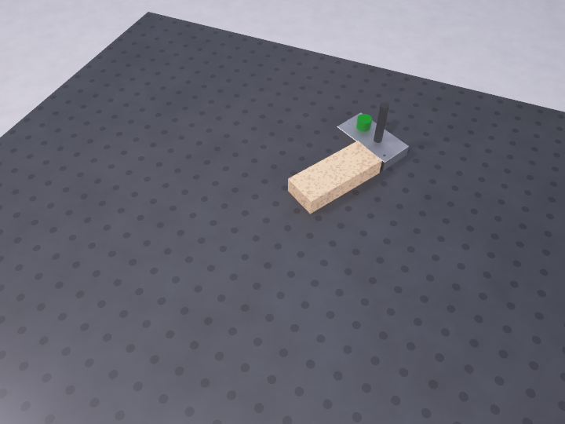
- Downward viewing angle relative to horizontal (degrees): 52 degrees
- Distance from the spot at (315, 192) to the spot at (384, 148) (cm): 13cm
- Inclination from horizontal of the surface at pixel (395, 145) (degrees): 0 degrees
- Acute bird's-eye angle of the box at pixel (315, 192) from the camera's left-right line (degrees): 36 degrees
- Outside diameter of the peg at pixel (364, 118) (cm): 2cm
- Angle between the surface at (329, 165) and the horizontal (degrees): 0 degrees
